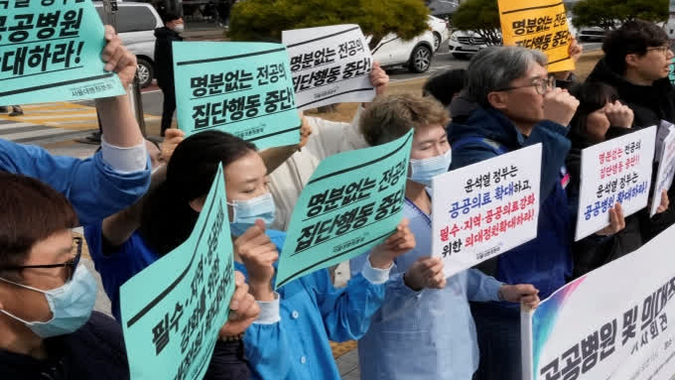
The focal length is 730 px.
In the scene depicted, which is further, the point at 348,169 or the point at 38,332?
the point at 348,169

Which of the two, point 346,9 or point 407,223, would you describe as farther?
point 346,9

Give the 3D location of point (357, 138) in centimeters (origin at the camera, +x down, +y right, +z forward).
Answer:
(-27, 11, 394)

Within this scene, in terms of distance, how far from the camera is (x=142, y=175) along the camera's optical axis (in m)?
2.26

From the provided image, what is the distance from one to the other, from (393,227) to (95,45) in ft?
3.34

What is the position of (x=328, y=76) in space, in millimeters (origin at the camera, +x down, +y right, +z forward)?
(-547, -45, 3617)

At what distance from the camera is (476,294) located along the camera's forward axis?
9.61ft

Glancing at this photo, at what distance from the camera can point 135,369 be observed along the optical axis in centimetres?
111

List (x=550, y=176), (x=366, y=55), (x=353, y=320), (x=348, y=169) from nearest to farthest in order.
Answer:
(x=348, y=169) → (x=353, y=320) → (x=550, y=176) → (x=366, y=55)

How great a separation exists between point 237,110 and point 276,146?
267 mm

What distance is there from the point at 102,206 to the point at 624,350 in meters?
2.34

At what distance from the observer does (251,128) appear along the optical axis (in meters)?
2.84

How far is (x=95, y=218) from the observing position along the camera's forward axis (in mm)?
2288

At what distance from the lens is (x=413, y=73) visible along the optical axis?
19.3 m

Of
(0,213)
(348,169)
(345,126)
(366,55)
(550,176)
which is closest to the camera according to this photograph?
(0,213)

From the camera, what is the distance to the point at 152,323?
1165mm

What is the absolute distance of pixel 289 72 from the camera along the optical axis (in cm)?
297

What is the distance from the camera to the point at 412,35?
11.7 metres

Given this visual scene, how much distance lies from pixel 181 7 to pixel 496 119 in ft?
115

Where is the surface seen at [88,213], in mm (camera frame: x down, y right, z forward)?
(75, -768, 2276)

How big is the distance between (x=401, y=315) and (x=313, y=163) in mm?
1805

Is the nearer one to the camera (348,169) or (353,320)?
(348,169)

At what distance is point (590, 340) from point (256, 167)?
5.26ft
